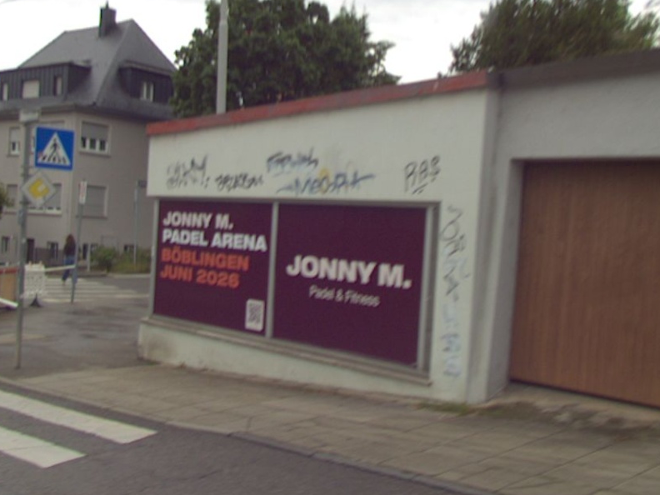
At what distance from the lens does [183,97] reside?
40.5m

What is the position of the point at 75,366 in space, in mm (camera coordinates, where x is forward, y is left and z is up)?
(11205, 3508, -1590)

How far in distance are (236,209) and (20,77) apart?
38180 millimetres

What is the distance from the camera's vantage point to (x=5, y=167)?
146 feet

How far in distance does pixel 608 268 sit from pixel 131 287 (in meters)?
20.2

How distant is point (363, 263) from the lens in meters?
9.72

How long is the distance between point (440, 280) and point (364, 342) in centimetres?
130

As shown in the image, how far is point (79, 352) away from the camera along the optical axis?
40.9 ft

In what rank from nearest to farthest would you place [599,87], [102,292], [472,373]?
[599,87], [472,373], [102,292]

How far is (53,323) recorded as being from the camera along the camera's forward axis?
54.1ft

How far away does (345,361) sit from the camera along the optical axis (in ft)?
32.1

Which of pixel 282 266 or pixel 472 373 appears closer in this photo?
pixel 472 373

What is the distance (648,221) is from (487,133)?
174 cm

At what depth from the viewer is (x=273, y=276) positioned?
10.8 m

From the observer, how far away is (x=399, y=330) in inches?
370

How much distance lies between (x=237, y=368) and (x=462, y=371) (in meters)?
3.41

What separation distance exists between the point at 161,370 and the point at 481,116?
521cm

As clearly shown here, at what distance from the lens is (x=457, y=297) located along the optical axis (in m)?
8.74

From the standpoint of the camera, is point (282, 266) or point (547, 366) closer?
point (547, 366)

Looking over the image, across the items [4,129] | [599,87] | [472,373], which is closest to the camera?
[599,87]

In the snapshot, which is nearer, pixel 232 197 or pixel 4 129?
pixel 232 197

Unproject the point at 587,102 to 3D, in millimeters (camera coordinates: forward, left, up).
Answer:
(8059, -2423, 1329)

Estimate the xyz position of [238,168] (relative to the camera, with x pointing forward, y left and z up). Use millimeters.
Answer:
(11207, 1244, 1038)
